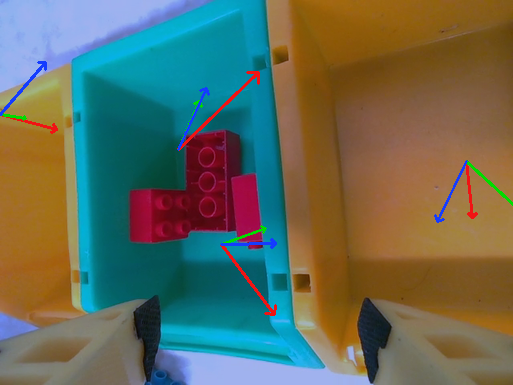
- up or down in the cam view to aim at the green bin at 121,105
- Up.
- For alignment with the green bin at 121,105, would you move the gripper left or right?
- Left.
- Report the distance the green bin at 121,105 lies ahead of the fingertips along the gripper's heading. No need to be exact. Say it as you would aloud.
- Thirteen centimetres.
